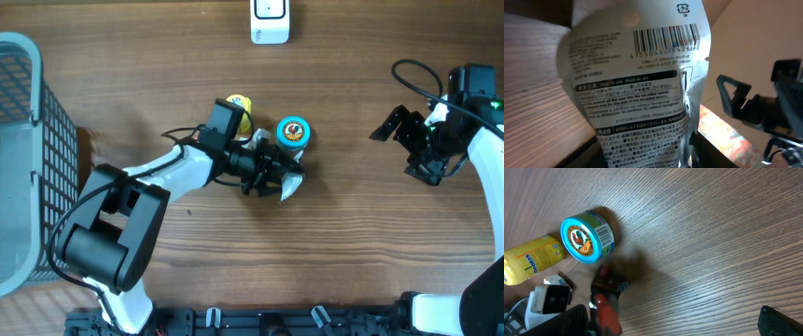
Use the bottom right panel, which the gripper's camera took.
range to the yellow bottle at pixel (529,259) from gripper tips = 29.4 centimetres
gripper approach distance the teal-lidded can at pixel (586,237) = 15.6 centimetres
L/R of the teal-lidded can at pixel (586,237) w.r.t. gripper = Left
